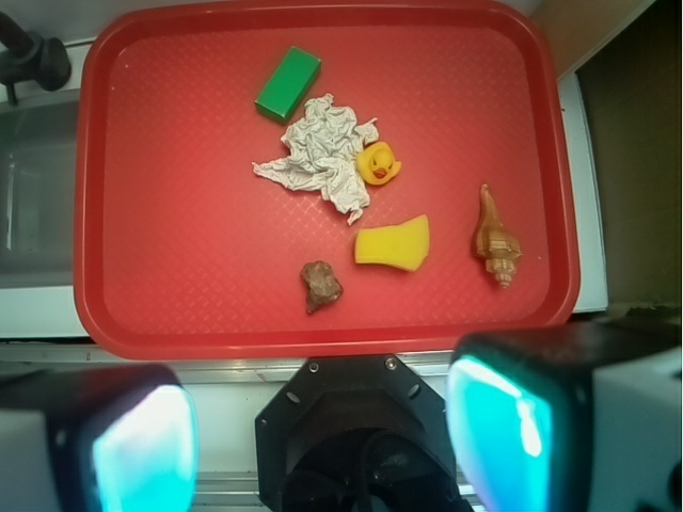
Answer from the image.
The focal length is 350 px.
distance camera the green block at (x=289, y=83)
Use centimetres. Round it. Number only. 30
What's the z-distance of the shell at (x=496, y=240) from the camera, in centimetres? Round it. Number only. 28
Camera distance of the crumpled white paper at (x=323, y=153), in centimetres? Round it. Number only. 30
